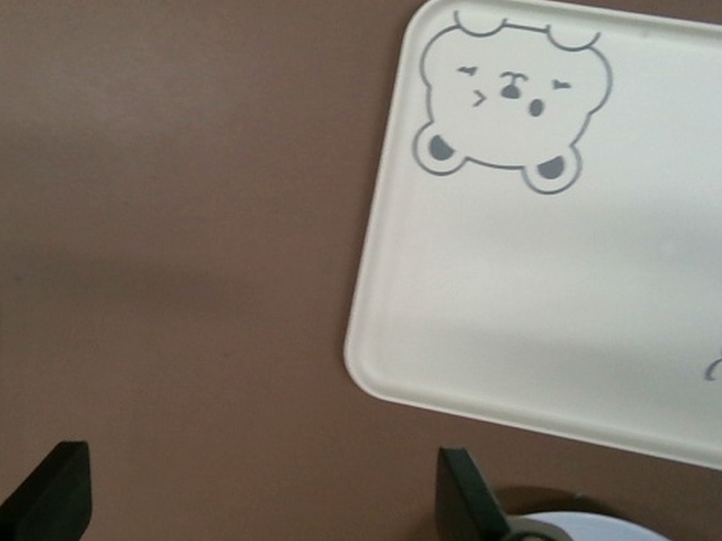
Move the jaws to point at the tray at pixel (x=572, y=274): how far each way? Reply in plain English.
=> Aiming the tool tip at the tray at pixel (x=572, y=274) without moving forward requires 18.5 centimetres right and 3.2 centimetres up.
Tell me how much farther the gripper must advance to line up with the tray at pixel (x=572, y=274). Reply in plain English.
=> Along the tool axis, the tray at pixel (x=572, y=274) sits beyond the tool tip by 21.9 centimetres.
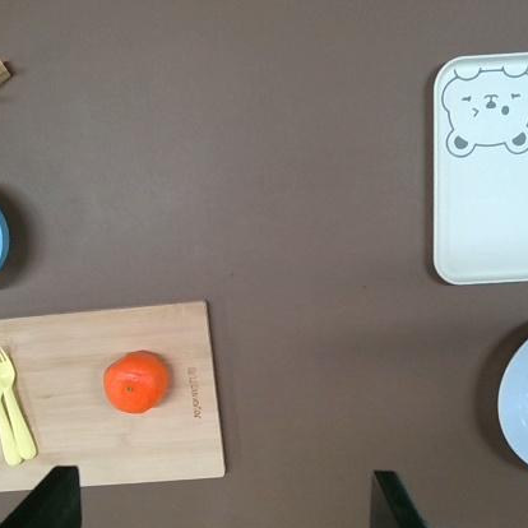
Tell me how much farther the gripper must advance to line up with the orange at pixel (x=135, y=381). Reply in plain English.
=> Along the tool axis, the orange at pixel (x=135, y=381) sits beyond the tool tip by 41.4 centimetres.
